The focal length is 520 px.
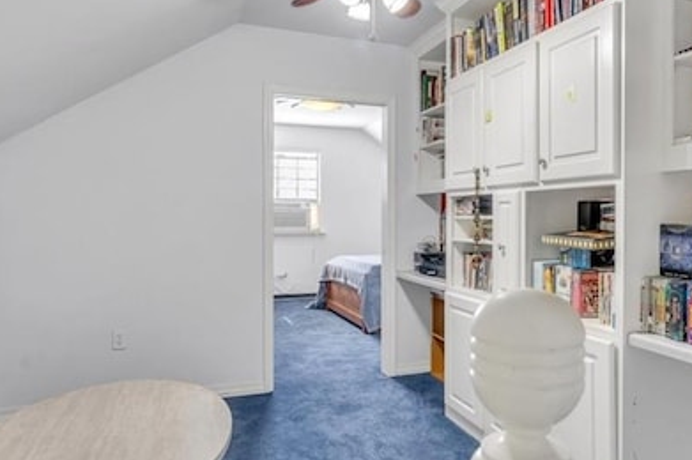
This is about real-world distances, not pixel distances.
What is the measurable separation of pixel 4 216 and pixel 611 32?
3.14 metres

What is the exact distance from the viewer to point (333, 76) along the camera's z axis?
354cm

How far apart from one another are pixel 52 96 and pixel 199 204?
0.95 meters

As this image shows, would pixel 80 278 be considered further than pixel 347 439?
Yes

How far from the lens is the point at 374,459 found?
2.45 meters

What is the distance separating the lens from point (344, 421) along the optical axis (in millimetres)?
2880

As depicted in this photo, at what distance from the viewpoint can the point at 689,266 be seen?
5.47 feet

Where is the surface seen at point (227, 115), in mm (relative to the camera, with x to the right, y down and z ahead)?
(-726, -723, 3352)

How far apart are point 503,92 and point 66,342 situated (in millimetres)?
2736

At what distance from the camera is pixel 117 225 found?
3209 mm

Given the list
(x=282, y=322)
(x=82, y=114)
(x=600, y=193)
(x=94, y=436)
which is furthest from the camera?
(x=282, y=322)

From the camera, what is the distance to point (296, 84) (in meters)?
3.47

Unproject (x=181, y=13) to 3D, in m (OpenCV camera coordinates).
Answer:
(-0.80, -1.08, 2.66)

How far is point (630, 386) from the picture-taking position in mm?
1700

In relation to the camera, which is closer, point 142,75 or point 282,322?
point 142,75

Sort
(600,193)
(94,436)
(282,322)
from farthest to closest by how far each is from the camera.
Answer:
(282,322)
(600,193)
(94,436)

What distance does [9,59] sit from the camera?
2.11 meters

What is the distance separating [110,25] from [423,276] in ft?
7.10

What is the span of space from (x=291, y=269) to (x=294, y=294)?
34 cm

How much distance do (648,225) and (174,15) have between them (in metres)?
2.35

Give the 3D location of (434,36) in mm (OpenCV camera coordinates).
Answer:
(583, -1258, 3290)

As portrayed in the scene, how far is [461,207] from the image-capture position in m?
2.86

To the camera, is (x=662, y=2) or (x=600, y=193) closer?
(x=662, y=2)
